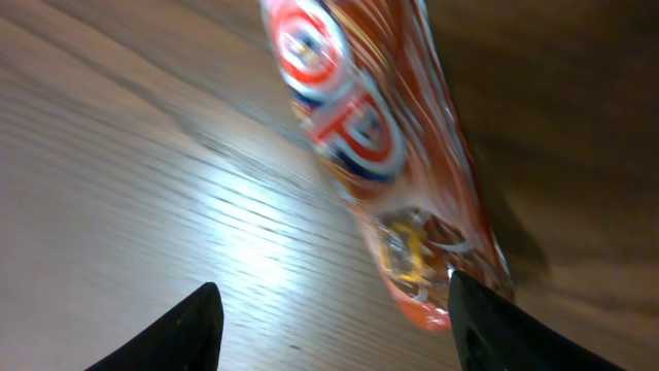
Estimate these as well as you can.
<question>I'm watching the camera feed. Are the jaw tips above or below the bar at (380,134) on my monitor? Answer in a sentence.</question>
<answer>The jaw tips appear below the bar at (380,134) in the picture.</answer>
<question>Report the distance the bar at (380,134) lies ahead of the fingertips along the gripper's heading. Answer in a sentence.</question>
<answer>The axial distance from the jaws to the bar at (380,134) is 1.2 inches.</answer>
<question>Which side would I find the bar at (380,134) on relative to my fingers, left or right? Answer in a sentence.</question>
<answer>Relative to my fingers, the bar at (380,134) is on my right.</answer>
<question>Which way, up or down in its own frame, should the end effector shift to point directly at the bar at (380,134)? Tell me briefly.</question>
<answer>It's up in the gripper's frame.</answer>
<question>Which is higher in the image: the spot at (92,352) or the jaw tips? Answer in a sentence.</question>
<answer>The jaw tips are higher in the image.</answer>
